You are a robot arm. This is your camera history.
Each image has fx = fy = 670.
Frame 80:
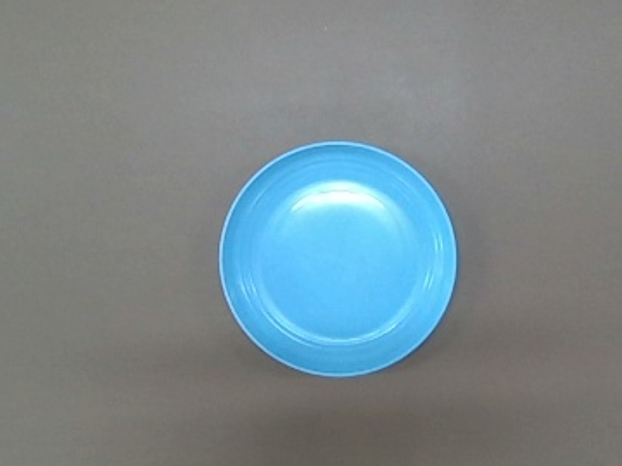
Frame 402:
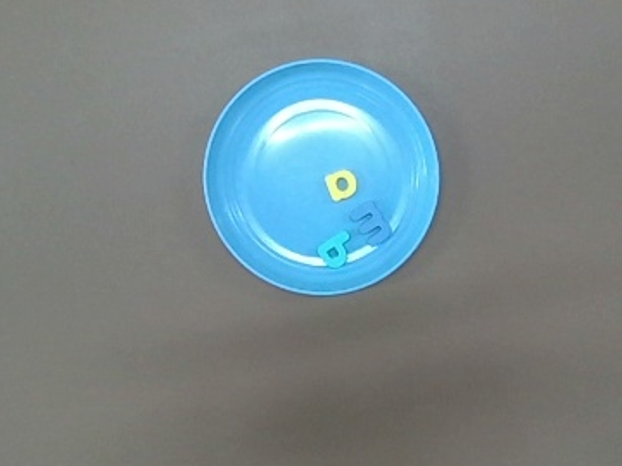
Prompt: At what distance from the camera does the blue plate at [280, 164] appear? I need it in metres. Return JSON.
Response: {"result_m": 0.574}

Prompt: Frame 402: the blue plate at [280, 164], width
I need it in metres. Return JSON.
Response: {"result_m": 0.199}

